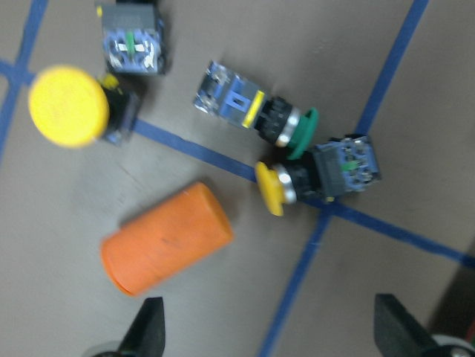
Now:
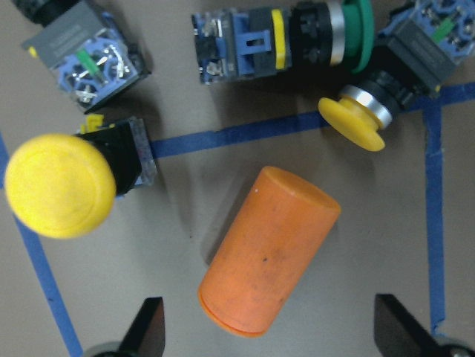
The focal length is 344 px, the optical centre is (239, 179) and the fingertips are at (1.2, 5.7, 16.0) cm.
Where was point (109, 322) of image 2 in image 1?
[14, 223]
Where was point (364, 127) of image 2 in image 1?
[274, 195]
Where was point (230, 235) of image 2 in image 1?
[151, 214]
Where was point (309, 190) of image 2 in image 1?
[219, 213]
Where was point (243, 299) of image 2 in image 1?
[134, 260]
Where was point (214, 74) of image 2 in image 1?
[204, 103]
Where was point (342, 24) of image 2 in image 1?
[294, 125]
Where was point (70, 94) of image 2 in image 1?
[105, 52]
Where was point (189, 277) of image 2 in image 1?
[100, 229]
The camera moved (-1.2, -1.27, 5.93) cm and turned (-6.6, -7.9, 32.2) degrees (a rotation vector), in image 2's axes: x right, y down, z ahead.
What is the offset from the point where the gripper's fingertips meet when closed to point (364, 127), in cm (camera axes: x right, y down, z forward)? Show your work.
In image 1: (274, 195)
Lens distortion: small
Corrected for the turn = (274, 195) rotated by (6.6, 7.9, -32.2) degrees = (313, 122)
Shift in x = 313 − 364 = -51 px
Pixels from centre = 313 − 239 = 74 px
Depth = (focal length × move right − pixels from centre × move ahead) ÷ shift = (344 × (-1.2) − 74 × 5.93) ÷ (-51) = (-412.8 − 438.82) ÷ (-51) = -851.62 ÷ (-51) = 16.7 cm
Right of the camera = (x − centre x) × depth ÷ focal length = (364 − 239) × 16.7 ÷ 344 = 6.1 cm
Down from the camera = (y − centre y) × depth ÷ focal length = (127 − 179) × 16.7 ÷ 344 = -2.5 cm
Offset = (right, down, depth) − fingertips = (6.1, -2.5, 16.7) − (1.2, 5.7, 16.0) = (4.9, -8.2, 0.7) cm
If I closed now, would that point be between the fingertips? no
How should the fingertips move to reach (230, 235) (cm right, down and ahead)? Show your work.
In image 1: (151, 214)
Lens distortion: small
Corrected for the turn = (151, 214) rotated by (6.6, 7.9, -32.2) degrees = (219, 203)
Shift in y = 203 − 235 = -32 px
Pixels from centre = 203 − 179 = 24 px
Depth = (focal length × move down − pixels from centre × move ahead) ÷ shift = (344 × (-1.27) − 24 × 5.93) ÷ (-32) = (-436.88 − 142.32) ÷ (-32) = -579.2 ÷ (-32) = 18.1 cm
Right of the camera = (x − centre x) × depth ÷ focal length = (230 − 239) × 18.1 ÷ 344 = -0.5 cm
Down from the camera = (y − centre y) × depth ÷ focal length = (235 − 179) × 18.1 ÷ 344 = 2.9 cm
Offset = (right, down, depth) − fingertips = (-0.5, 2.9, 18.1) − (1.2, 5.7, 16.0) = (-1.7, -2.8, 2.1) cm
If I closed now, would that point be between the fingertips? no
